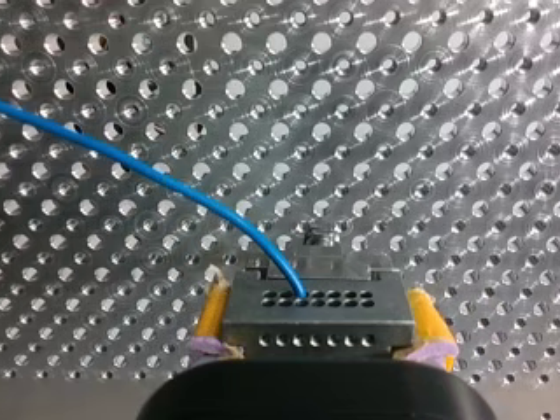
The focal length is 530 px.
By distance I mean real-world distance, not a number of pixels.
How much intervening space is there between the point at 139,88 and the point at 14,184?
82 mm

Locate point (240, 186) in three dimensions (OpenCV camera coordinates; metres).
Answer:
(-0.019, -0.012, 0.261)

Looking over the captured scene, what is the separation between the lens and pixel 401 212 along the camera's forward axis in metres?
0.27

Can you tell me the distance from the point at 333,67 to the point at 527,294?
0.17 m

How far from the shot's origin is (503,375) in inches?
11.92

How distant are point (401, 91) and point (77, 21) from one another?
14.4cm

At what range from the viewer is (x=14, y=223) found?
10.87 inches

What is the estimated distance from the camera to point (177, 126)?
24.8 cm

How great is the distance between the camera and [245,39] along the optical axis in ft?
0.76

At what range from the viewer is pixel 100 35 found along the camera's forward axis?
0.782 feet

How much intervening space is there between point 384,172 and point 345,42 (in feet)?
0.21

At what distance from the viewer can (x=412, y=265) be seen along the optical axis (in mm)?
277

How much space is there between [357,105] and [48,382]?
237 mm

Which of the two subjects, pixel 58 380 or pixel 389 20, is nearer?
pixel 389 20

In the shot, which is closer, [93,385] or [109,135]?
[109,135]

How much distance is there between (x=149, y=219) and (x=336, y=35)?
127 mm

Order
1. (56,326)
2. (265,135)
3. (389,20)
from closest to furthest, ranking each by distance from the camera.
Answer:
1. (389,20)
2. (265,135)
3. (56,326)

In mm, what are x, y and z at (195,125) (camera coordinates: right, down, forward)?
(-40, -40, 251)

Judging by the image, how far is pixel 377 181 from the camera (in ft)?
0.85

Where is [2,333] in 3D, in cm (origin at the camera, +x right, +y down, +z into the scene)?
(-15.4, 6.9, 30.2)

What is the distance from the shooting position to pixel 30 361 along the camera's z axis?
0.31m

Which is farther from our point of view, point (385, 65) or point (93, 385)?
point (93, 385)

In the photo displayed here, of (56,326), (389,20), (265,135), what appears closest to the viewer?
(389,20)
